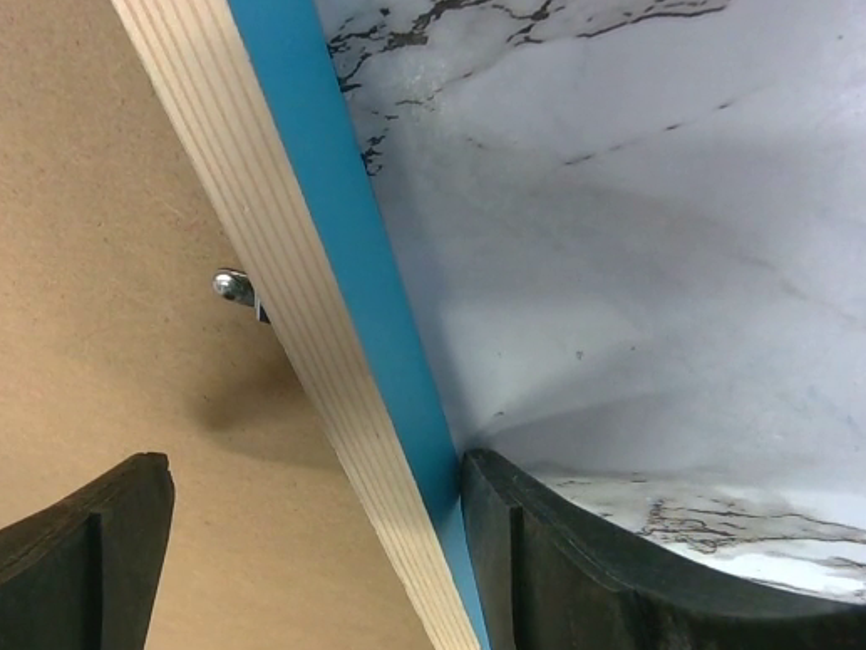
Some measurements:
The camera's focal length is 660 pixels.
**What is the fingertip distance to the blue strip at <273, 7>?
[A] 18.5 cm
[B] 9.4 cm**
[B] 9.4 cm

